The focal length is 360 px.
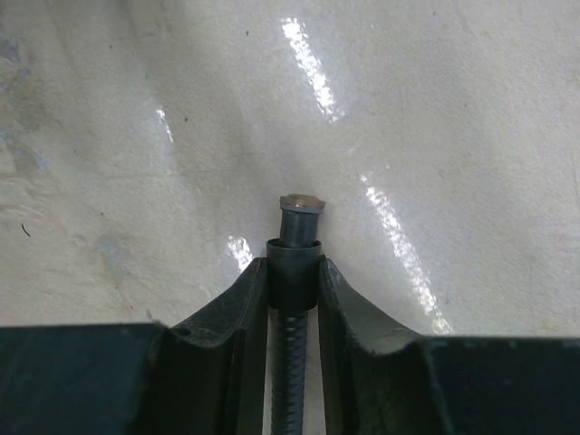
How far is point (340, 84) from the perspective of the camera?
0.146 m

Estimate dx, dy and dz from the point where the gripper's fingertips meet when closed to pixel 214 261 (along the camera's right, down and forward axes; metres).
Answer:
(-0.035, -0.001, 0.006)

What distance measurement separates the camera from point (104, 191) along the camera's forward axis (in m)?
0.155

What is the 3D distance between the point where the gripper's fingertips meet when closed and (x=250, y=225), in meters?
0.025

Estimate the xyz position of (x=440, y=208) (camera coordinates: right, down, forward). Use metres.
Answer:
(0.060, -0.006, 0.148)

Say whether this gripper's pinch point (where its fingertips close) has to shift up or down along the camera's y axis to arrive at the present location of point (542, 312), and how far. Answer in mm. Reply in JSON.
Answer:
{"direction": "down", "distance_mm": 20}

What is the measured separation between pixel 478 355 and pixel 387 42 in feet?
0.465

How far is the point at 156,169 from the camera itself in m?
0.153

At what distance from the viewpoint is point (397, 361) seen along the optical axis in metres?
0.042

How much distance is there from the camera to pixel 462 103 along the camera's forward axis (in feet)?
0.471

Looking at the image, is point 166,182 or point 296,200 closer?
point 296,200

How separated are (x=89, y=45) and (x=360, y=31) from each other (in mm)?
115

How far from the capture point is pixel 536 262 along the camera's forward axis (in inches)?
5.79

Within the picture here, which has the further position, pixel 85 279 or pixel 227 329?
pixel 85 279

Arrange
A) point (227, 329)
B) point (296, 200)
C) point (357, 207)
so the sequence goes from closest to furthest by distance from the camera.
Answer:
point (227, 329)
point (296, 200)
point (357, 207)

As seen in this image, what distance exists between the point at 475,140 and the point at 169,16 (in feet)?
0.449

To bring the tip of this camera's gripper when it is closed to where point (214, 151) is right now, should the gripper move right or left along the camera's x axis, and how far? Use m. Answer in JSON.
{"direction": "left", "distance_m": 0.034}

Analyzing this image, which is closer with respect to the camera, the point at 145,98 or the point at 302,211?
the point at 302,211

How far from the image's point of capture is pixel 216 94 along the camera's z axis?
0.489 feet

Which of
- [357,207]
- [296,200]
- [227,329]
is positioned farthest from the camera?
[357,207]

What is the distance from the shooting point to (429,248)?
149 millimetres

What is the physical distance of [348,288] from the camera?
0.107 m

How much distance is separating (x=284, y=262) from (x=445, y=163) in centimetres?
7.8

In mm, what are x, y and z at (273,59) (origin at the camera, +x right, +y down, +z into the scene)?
(-10, -68, 147)

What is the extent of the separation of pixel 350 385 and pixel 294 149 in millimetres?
105

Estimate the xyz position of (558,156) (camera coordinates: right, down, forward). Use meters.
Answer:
(0.106, -0.027, 0.143)

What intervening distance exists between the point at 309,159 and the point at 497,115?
0.257ft
